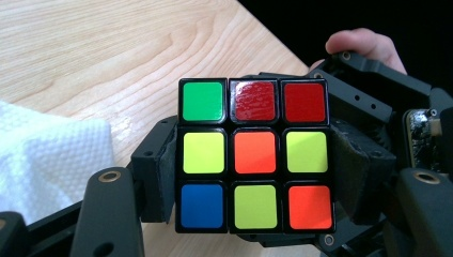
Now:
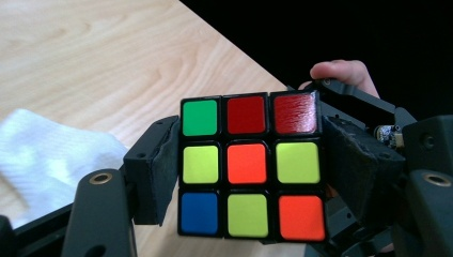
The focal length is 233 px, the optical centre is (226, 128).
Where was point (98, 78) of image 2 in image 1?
[101, 38]
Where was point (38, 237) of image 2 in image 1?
on the gripper
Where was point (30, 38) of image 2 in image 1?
out of view
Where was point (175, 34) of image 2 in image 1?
out of view
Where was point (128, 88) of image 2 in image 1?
[135, 52]
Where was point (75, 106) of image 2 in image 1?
[72, 66]
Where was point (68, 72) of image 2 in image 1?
[67, 27]
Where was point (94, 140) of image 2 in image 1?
[92, 107]
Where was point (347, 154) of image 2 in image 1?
on the gripper
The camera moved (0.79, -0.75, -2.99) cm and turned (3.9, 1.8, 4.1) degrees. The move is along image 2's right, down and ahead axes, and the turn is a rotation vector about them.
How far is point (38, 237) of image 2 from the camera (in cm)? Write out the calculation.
In image 1: it moves with the camera, so can't triangulate
Depth by eye ≈ 5.9 cm
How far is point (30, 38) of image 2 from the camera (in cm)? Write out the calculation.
In image 1: out of view, so can't triangulate
Depth by eye ≈ 22.9 cm
